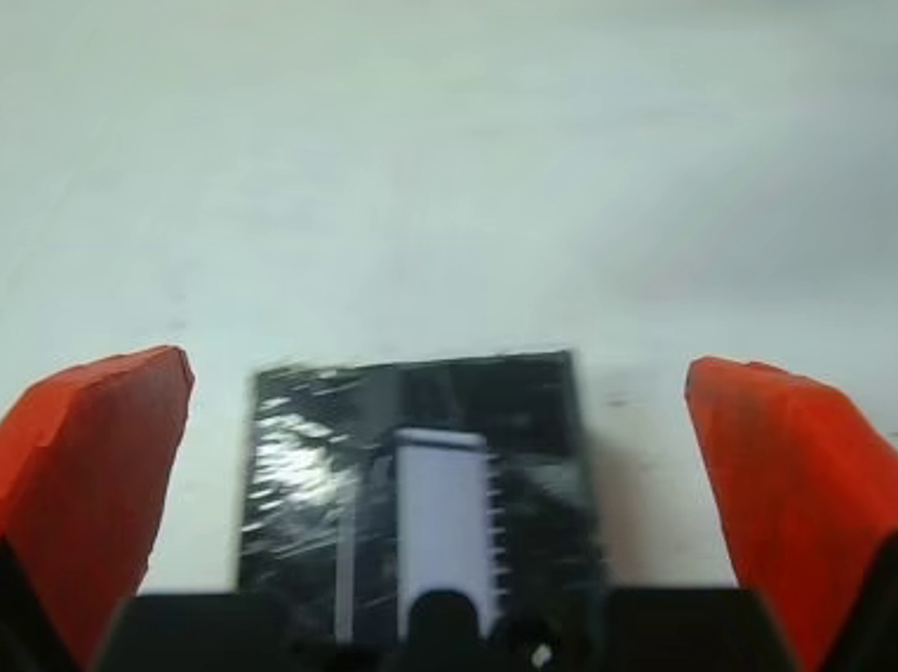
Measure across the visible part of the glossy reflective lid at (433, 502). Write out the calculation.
Real span ≈ 5.3 cm
Edges: (245, 515), (590, 493)
Span in the image = √((590 - 245)² + (515 - 493)²) = 346 px
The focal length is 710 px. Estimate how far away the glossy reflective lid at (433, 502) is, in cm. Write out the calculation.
Depth = focal length × real span / span in the image = 710 × 5.3 / 346 = 10.9 cm
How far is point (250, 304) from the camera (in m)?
0.153
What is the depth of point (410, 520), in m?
0.105
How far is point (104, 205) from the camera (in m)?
0.169
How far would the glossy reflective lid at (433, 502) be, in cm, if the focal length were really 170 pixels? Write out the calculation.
Depth = focal length × real span / span in the image = 170 × 5.3 / 346 = 2.6 cm
